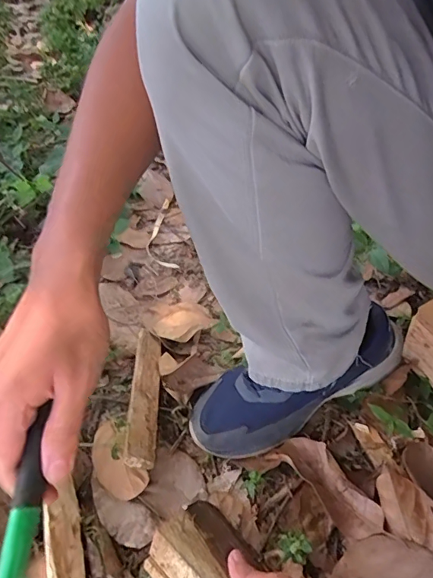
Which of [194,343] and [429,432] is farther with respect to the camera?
[194,343]

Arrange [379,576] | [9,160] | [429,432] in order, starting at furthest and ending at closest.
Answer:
[9,160] > [429,432] > [379,576]

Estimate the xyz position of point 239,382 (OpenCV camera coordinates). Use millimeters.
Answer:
(29, 115, 568)

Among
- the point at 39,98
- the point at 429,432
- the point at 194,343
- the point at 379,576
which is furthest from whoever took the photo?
the point at 39,98

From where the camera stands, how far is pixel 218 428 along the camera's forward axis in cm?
53.7

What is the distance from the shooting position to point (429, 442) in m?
0.55

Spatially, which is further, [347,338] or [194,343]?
[194,343]

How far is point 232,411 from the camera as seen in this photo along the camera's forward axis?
0.55 metres

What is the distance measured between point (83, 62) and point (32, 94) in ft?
0.77

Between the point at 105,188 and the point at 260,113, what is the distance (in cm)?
12.9

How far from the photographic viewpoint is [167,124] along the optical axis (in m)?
0.31

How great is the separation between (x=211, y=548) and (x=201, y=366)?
248 mm

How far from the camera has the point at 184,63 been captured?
26.6 centimetres

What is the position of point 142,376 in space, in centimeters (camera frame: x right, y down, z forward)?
(-9.7, 11.5, 60.2)

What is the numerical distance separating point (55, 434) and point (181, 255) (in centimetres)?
56.8

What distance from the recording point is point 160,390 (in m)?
0.60

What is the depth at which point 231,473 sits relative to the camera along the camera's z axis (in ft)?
1.76

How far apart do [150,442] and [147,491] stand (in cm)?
5.3

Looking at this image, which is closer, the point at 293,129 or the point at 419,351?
the point at 293,129

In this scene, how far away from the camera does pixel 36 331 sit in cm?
29.7

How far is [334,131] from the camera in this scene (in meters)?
0.27

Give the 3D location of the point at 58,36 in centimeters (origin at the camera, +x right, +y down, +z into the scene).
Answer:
(-44.7, -71.0, 129.6)

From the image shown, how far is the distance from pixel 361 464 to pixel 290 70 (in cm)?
45.8
